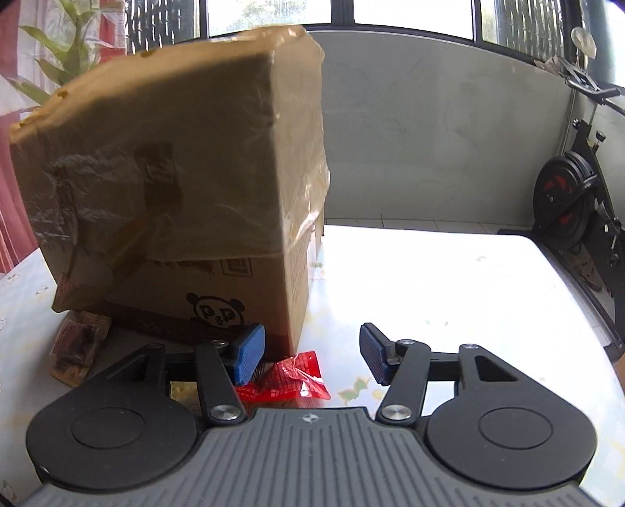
Q1. Camera-to-pixel [373, 161] range?
A1. 137.3 centimeters

Q2. I need to know which is nearer the camera, pixel [399, 444] or pixel [73, 189].
A2. pixel [399, 444]

Q3. Between pixel [468, 78] and pixel [466, 219], which is further from where the shot was taken?
A3. pixel [466, 219]

Q4. Which object, pixel [283, 22] or pixel [403, 414], has more distance to the camera?
A4. pixel [283, 22]

Q5. Please give distance of pixel [403, 414] from pixel [73, 189].
A5. 23.9 centimeters

